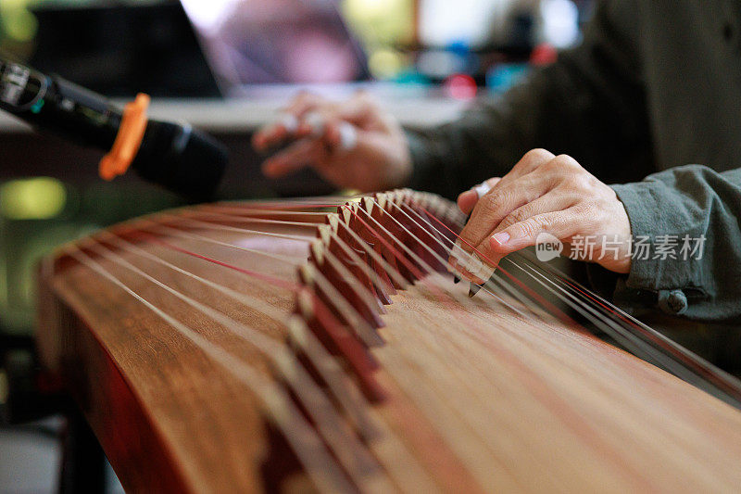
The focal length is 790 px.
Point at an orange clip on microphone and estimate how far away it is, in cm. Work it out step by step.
Location: (126, 139)
Endpoints: (108, 179), (145, 95)
Apparent size = √((145 - 108)² + (179 - 95)²) = 92 px
Real size ≈ 6.2 cm
Distance = focal length × real size / apparent size = 790 × 6.2 / 92 = 53.2 cm
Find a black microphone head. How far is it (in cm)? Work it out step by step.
Location: (181, 159)
Endpoints: (142, 142), (220, 177)
Apparent size = √((220 - 142)² + (177 - 142)²) = 85 px
Real size ≈ 6.1 cm
Distance = focal length × real size / apparent size = 790 × 6.1 / 85 = 56.7 cm
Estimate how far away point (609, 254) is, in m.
0.41
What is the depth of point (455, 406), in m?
0.31
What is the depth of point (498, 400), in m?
0.32
